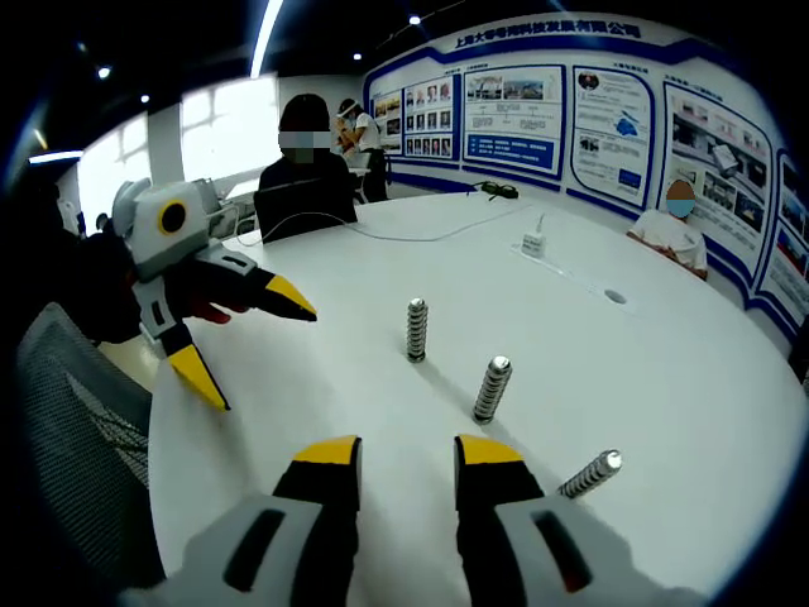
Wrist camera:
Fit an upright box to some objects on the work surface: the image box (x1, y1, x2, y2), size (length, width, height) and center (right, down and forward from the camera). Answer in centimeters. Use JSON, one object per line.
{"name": "silver metal spring", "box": [473, 355, 512, 424], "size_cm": [1.4, 1.0, 5.8], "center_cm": [5.6, 6.0, 16.1]}

